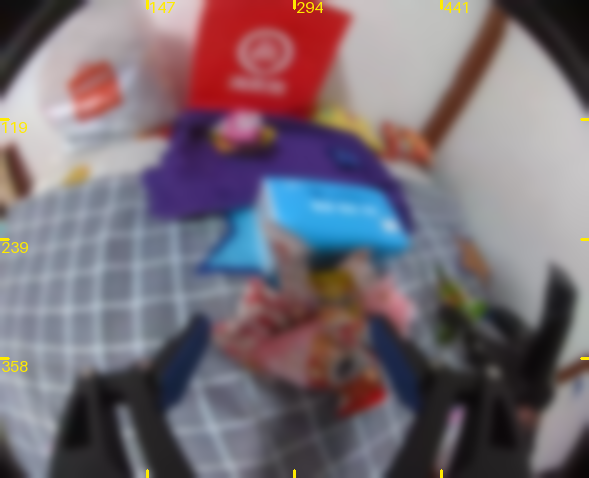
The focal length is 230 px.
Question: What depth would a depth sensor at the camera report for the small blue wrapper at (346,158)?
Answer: 0.361m.

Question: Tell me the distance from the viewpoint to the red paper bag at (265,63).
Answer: 0.262m.

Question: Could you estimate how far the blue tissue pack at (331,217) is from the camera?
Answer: 0.204m.

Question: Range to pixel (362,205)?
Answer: 0.229m.

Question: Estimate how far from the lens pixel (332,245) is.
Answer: 0.193m.

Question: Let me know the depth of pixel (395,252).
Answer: 0.235m.

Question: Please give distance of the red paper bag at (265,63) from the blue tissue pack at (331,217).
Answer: 0.290m.

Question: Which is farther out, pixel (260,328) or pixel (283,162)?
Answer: Pixel (283,162).

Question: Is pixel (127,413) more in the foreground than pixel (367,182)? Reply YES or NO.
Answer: YES.

